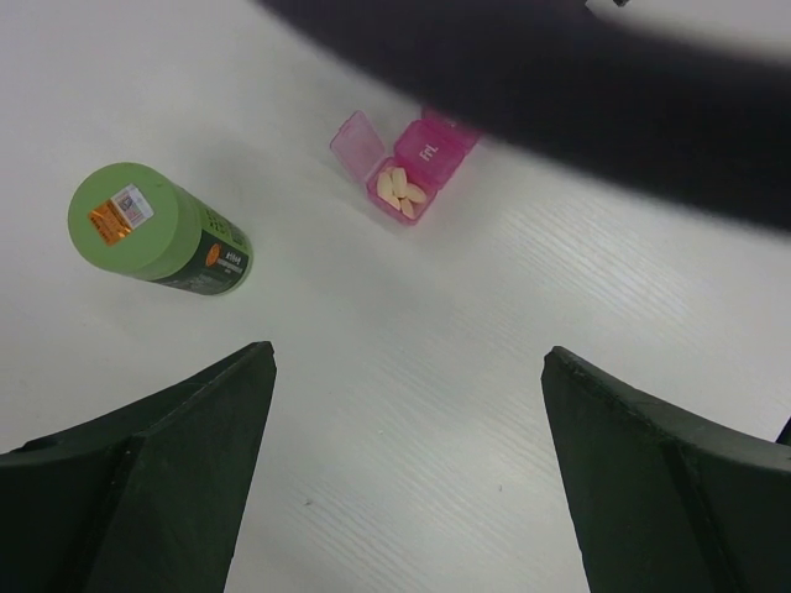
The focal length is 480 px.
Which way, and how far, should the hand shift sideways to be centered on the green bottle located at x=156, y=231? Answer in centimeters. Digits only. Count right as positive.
-10.8
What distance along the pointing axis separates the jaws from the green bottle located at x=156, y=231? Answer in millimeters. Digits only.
73
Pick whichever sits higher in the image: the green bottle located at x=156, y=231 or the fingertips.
the green bottle located at x=156, y=231
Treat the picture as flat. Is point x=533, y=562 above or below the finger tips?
below
